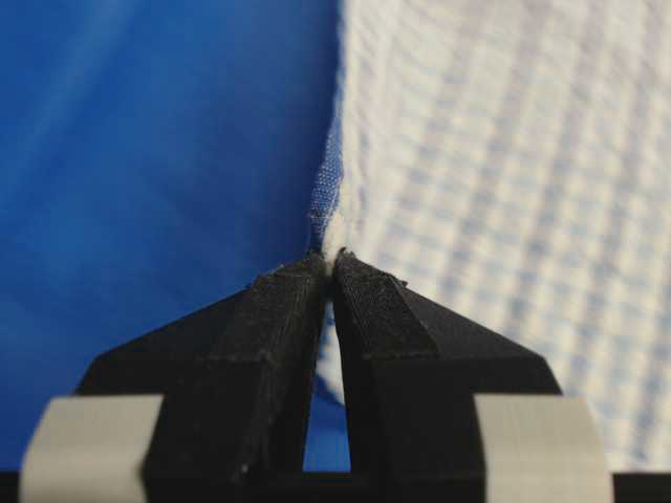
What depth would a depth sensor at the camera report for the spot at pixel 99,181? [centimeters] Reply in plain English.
I'd say 23.6 centimeters.
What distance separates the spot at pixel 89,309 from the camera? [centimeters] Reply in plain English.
It's roughly 21.6 centimeters from the lens.
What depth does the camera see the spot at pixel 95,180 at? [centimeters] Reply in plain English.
The spot at pixel 95,180 sits about 23.7 centimeters away.
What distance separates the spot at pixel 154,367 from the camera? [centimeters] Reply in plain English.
Depth: 9.0 centimeters.
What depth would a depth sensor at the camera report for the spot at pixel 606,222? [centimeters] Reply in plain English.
I'd estimate 25.1 centimeters.
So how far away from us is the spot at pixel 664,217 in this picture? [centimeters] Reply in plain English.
Depth: 25.5 centimeters.
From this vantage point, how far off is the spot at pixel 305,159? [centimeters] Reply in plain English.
24.8 centimeters or so.
